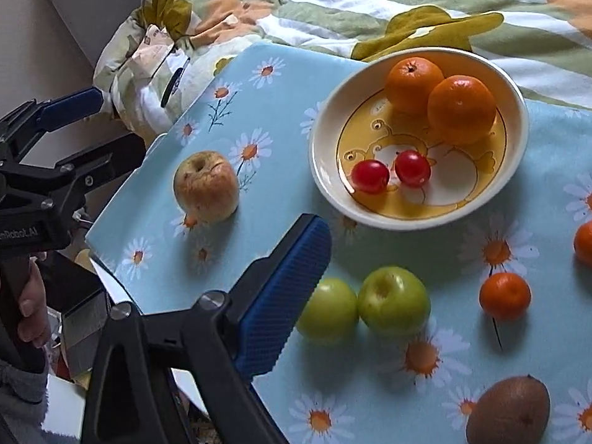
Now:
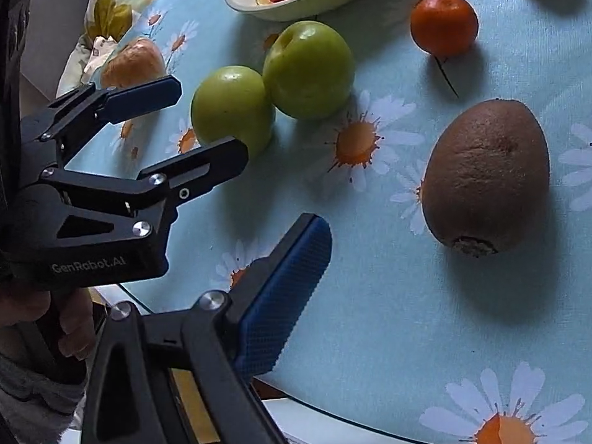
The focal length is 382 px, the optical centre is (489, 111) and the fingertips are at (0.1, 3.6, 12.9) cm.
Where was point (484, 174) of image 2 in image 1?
[510, 434]
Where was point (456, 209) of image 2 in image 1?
out of view
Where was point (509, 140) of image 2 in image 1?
[529, 416]
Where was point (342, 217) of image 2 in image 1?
[406, 404]
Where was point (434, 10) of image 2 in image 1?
[501, 295]
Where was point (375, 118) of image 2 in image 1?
[438, 344]
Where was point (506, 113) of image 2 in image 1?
[532, 394]
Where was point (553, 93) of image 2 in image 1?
[567, 363]
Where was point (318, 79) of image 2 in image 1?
[402, 324]
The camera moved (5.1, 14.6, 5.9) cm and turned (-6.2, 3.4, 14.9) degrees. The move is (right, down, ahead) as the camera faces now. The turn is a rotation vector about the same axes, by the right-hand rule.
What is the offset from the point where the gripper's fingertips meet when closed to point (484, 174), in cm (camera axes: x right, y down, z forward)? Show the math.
Same point in image 1: (510, 434)
Lens distortion: too large to triangulate
Depth ≈ 13.2 cm
Right of the camera = (x - centre x) * depth / focal length = (484 - 489) * 13.2 / 382 = -0.2 cm
Down from the camera = (y - centre y) * depth / focal length = (174 - 111) * 13.2 / 382 = 2.2 cm
From the fingertips = (right, down, depth) - fingertips = (-0.2, 2.2, 13.2) - (0.1, 3.6, 12.9) = (-0.3, -1.4, 0.3) cm
Is that point where the fingertips would close? maybe
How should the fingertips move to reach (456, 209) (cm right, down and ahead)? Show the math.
Same point in image 1: out of view, so can't triangulate
Depth ≈ 13.1 cm
Right of the camera = (x - centre x) * depth / focal length = (456 - 489) * 13.1 / 382 = -1.1 cm
Down from the camera = (y - centre y) * depth / focal length = (209 - 111) * 13.1 / 382 = 3.4 cm
From the fingertips = (right, down, depth) - fingertips = (-1.1, 3.4, 13.1) - (0.1, 3.6, 12.9) = (-1.2, -0.2, 0.2) cm
Is that point where the fingertips would close? yes
